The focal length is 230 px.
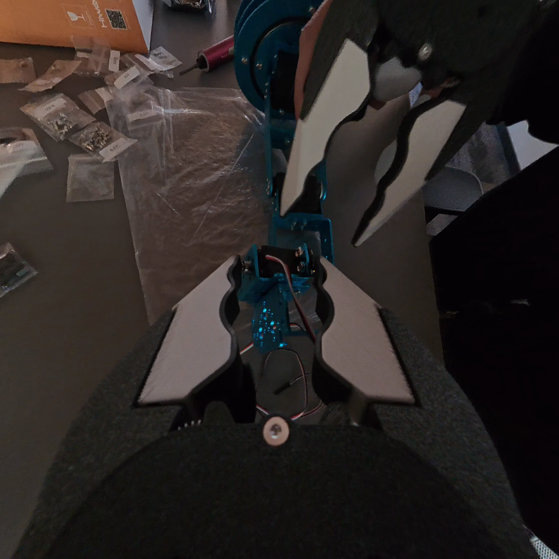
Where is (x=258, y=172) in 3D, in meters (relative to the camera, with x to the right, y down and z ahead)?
(-0.023, -0.120, 0.263)

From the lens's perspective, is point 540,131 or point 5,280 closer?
point 5,280

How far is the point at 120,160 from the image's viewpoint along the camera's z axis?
9.56 inches

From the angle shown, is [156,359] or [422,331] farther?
[422,331]

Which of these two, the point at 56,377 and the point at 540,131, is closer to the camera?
the point at 56,377

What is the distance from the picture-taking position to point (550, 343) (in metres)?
0.20

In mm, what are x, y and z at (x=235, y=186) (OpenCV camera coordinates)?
(-47, -100, 252)

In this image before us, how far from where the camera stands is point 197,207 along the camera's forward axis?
0.779 ft

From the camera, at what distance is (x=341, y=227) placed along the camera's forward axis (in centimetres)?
25.4

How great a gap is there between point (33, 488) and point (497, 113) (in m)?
0.57

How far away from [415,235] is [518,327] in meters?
0.13

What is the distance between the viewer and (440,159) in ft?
0.48

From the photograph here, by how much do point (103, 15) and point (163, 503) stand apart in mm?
437

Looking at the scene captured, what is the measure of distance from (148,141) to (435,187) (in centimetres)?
43.8

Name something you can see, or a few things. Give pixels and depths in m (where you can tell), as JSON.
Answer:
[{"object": "blue metal robot arm kit", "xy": [299, 224], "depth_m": 0.222}, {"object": "red screwdriver", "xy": [216, 54], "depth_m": 0.296}, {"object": "orange cardboard box", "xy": [60, 21], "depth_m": 0.262}, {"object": "clear plastic bag", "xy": [193, 181]}]

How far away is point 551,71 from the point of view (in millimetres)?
240

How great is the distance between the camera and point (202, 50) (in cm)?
31.7

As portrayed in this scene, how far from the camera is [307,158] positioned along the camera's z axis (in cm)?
15.0
